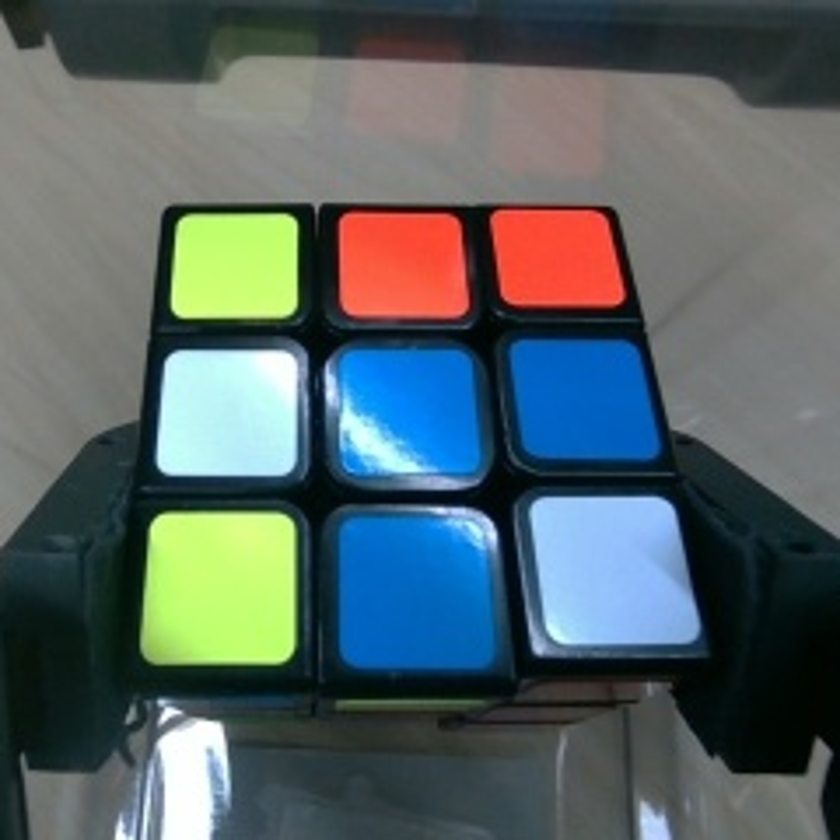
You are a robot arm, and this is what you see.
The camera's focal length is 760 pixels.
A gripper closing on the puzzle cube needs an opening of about 56 mm.
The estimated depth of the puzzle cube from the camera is 82 mm.
